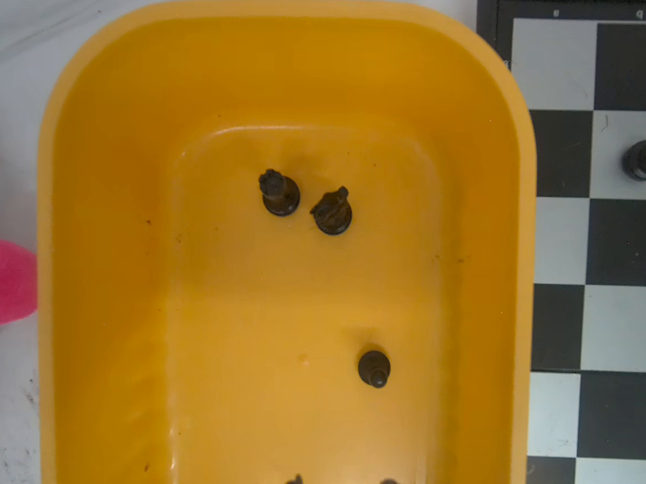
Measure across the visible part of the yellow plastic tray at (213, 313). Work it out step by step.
Real size ~ 16.2 cm
Edges: (40, 317), (530, 317)
Size in pixels = 530 - 40 = 490 px
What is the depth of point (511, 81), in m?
0.121
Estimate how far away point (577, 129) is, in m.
0.165
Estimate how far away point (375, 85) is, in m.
0.152
